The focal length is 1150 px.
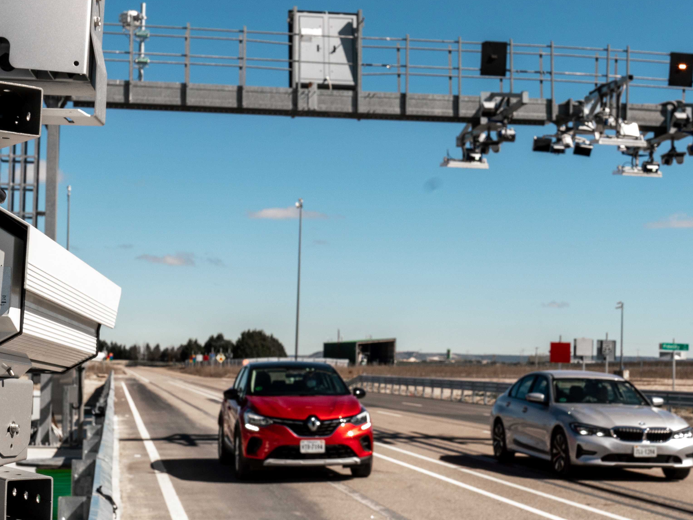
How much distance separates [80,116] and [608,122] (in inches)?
749

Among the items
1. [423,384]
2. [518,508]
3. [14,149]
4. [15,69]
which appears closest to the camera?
[15,69]

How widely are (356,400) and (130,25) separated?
8115 millimetres

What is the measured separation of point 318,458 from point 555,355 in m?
29.5

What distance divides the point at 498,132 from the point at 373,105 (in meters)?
2.40

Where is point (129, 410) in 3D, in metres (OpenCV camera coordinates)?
(-6.98, 4.86, 38.10)

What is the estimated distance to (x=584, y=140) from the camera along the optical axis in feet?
70.5

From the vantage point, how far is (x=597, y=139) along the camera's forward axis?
21.4 m

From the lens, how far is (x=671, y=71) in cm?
2197

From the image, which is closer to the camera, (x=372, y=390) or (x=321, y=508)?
(x=321, y=508)

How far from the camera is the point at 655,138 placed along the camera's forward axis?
22.2 meters

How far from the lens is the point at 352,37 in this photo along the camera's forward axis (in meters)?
21.3

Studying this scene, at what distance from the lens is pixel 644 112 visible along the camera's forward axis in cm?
2201

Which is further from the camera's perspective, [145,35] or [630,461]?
[145,35]

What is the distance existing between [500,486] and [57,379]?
26.7 feet

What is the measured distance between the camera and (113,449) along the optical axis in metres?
9.70

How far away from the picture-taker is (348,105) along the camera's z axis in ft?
69.9

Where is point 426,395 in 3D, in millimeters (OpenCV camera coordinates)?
(3876, 6433, 54803)

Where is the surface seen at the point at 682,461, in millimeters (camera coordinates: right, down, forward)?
(4839, 2902, 16255)

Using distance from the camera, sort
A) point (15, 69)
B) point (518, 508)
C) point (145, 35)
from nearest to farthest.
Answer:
point (15, 69), point (518, 508), point (145, 35)

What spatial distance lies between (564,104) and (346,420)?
868 cm

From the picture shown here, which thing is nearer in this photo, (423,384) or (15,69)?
(15,69)

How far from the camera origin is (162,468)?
724 inches
